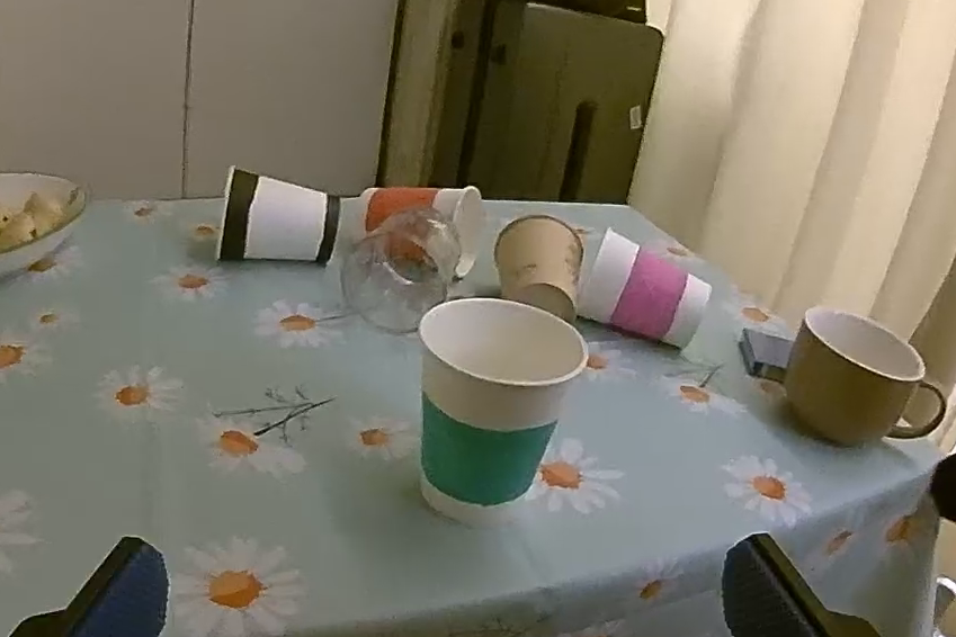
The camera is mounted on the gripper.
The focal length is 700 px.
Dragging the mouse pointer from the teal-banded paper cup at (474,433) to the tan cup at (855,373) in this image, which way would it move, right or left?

right

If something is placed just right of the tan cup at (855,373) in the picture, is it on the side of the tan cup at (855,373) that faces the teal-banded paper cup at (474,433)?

no

